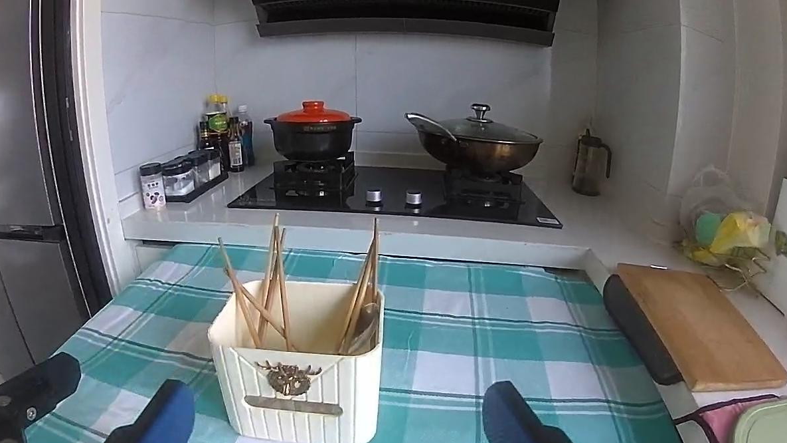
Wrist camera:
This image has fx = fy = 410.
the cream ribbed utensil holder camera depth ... 35.4 cm
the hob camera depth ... 94.5 cm
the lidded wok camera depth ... 81.3 cm
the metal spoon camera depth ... 41.5 cm
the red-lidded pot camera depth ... 94.0 cm
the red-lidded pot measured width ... 20.5 cm
